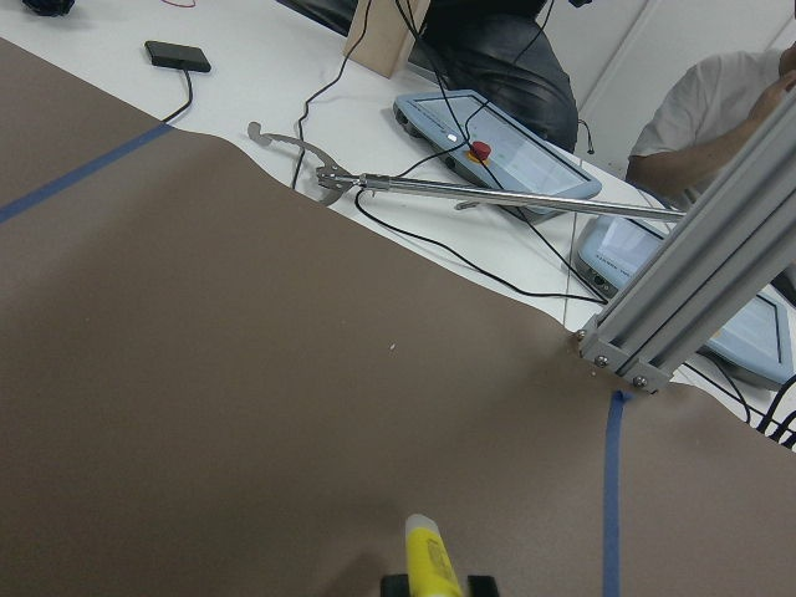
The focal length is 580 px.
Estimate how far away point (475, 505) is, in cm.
31.3
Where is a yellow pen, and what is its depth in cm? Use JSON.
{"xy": [432, 560], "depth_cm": 18.0}
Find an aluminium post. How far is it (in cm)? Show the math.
Location: (697, 299)
Opposite edges: (684, 218), (764, 287)
Apparent size = sqrt((764 - 684)**2 + (287 - 218)**2) = 106 px
Physical size ~ 6.6 cm
Distance = focal length * physical size / apparent size = 580 * 6.6 / 106 = 36.1 cm
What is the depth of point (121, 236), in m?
0.356
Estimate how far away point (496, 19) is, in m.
1.177
